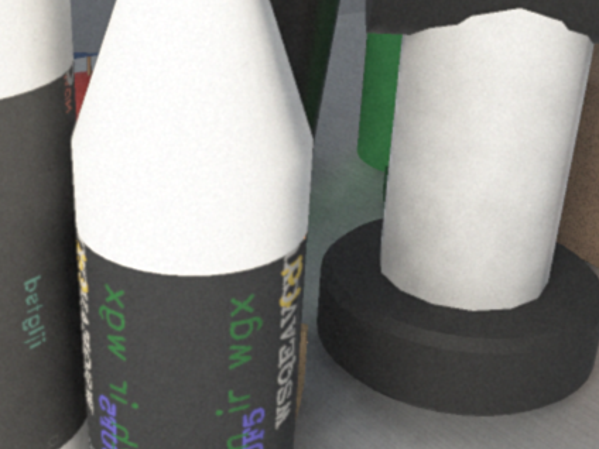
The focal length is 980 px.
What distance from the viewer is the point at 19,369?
0.855 feet

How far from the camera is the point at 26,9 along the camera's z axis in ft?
0.74

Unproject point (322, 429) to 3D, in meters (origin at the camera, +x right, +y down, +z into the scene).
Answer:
(0.009, 0.076, 0.364)

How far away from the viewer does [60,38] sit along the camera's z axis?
0.24m

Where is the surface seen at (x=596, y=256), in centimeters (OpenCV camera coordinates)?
(14.5, 1.6, 49.2)

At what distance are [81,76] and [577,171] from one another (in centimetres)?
26.8

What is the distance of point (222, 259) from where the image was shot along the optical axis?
8.99 inches

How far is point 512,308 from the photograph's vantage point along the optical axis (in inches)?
15.09

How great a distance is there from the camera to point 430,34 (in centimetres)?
34.7

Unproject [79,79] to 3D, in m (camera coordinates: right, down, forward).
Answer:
(-0.122, -0.080, 0.541)

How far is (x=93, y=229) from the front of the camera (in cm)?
23.4

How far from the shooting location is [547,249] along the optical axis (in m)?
0.38

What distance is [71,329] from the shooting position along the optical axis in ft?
0.90
